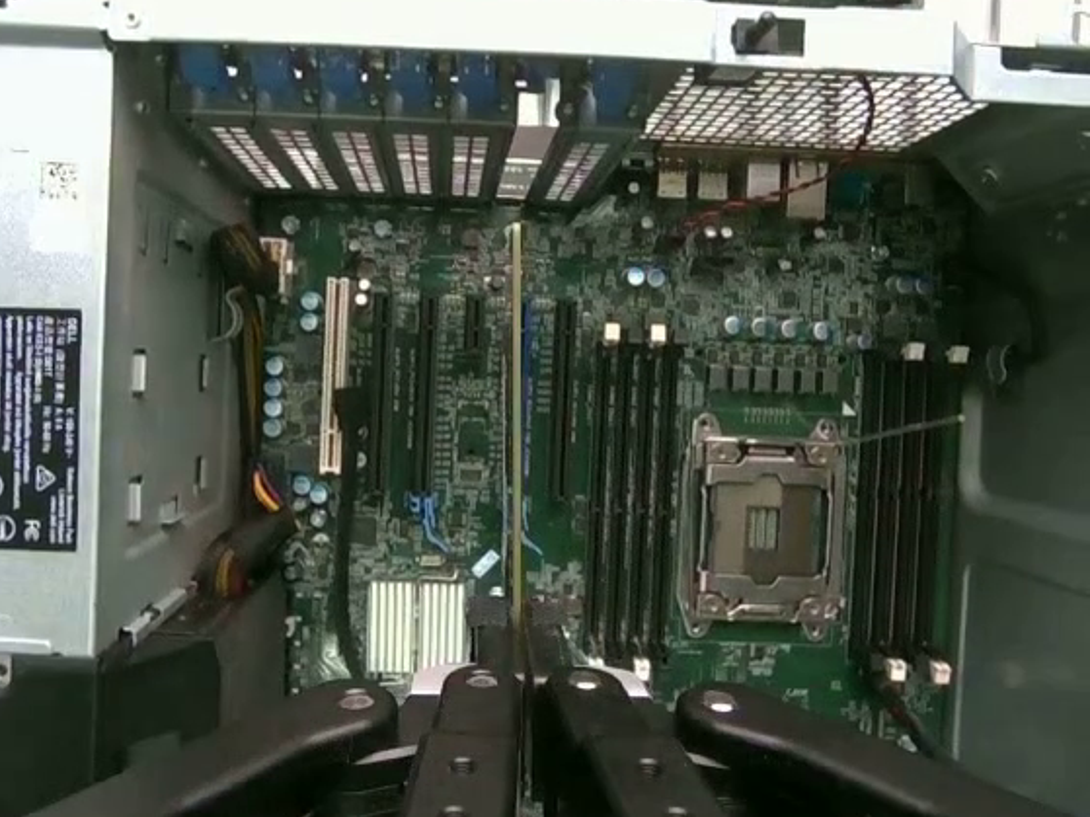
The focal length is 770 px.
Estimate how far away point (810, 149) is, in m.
0.316
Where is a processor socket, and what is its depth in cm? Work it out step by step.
Location: (763, 498)
Edge pixels: (761, 621), (765, 440)
Size in pixels = √((765 - 761)² + (621 - 440)²) = 181 px
Real size ≈ 8.3 cm
Depth = focal length · real size / size in pixels = 770 · 8.3 / 181 = 35.3 cm
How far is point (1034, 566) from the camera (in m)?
0.310
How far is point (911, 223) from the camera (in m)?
0.354
